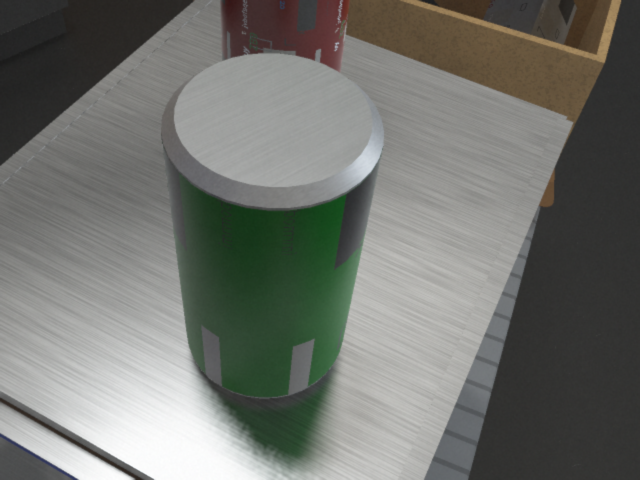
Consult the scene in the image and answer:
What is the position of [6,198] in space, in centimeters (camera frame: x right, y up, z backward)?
(-14.9, 2.0, -33.5)

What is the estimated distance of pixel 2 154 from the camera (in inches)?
80.79

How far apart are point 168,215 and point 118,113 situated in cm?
7.8

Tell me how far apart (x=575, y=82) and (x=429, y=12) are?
0.471 ft

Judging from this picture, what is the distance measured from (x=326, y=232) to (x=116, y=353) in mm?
130

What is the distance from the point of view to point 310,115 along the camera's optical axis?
207mm

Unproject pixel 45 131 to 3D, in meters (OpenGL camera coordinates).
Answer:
(-0.142, 0.056, -0.365)

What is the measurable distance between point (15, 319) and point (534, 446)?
1528 mm

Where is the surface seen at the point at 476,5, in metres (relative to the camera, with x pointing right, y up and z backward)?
(0.206, 0.308, -0.925)

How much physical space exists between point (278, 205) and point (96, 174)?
191mm

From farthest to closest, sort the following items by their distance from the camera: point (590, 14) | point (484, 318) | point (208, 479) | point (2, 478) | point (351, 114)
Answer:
point (590, 14) > point (2, 478) > point (484, 318) > point (208, 479) > point (351, 114)

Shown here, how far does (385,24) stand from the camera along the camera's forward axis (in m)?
0.657

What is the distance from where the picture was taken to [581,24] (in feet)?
2.912

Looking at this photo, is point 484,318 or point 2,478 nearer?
point 484,318

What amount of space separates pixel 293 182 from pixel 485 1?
81.5cm

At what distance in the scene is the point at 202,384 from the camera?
0.930 feet

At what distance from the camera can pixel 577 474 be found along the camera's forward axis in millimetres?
1586

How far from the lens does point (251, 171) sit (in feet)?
0.627

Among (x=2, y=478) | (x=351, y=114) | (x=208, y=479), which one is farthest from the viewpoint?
(x=2, y=478)

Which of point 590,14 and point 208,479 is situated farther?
point 590,14

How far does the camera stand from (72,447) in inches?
10.79

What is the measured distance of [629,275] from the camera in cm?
195.9

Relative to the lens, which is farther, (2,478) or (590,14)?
(590,14)
